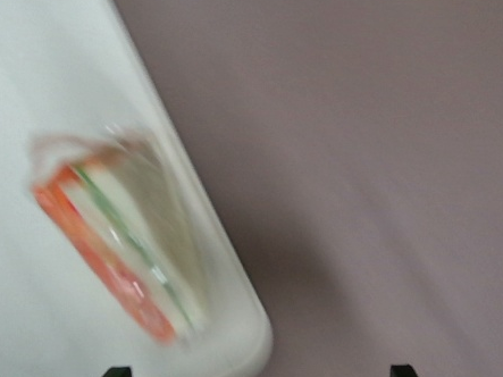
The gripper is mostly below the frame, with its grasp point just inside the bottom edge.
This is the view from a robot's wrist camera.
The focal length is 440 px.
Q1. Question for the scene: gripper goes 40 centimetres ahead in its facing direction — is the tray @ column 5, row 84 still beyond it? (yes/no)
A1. no

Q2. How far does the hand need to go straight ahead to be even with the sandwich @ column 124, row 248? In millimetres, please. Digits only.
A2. 87

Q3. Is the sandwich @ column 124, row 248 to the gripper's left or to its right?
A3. left

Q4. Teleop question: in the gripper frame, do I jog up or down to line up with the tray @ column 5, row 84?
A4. up

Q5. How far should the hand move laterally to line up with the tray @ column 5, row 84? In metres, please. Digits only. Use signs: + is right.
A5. -0.206

